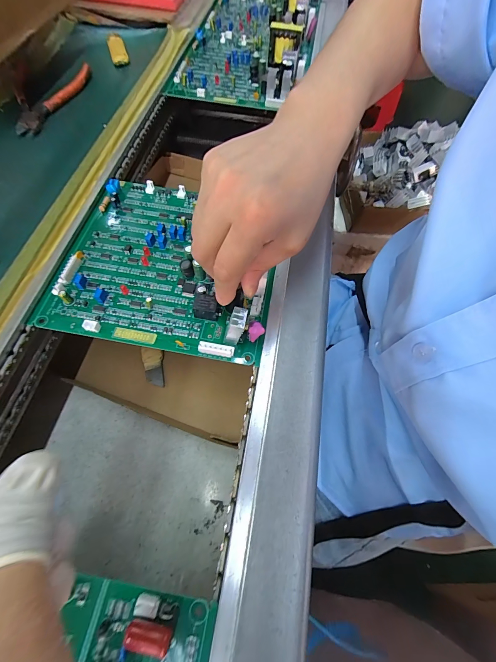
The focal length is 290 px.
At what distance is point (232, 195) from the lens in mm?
156

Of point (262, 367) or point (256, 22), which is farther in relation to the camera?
point (256, 22)

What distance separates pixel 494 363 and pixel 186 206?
0.921 ft

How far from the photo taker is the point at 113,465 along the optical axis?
0.283m

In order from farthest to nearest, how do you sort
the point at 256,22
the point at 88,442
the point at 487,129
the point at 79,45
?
1. the point at 256,22
2. the point at 79,45
3. the point at 88,442
4. the point at 487,129

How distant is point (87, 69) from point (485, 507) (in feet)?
1.955

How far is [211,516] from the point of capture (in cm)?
26.7

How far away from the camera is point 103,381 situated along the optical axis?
31.5cm

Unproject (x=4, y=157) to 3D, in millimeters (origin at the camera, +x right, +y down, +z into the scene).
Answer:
(-268, -191, 321)

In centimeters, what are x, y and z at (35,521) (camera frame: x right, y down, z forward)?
(-6.9, 6.2, 9.5)

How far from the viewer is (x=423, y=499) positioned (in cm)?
28.5

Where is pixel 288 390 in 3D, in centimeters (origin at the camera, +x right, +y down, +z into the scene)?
(2.8, 4.2, 20.6)

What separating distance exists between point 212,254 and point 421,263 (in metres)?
0.128

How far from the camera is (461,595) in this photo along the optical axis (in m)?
0.676

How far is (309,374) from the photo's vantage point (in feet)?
0.689

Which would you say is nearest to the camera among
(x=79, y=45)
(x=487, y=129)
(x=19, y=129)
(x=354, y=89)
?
(x=487, y=129)

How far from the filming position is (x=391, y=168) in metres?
0.615

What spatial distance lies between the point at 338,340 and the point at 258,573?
244mm

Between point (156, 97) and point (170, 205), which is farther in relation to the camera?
point (156, 97)

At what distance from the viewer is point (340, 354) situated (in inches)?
12.93

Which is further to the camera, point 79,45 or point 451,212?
point 79,45

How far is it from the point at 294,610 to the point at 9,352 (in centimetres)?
25.6

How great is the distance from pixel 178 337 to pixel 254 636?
182 millimetres
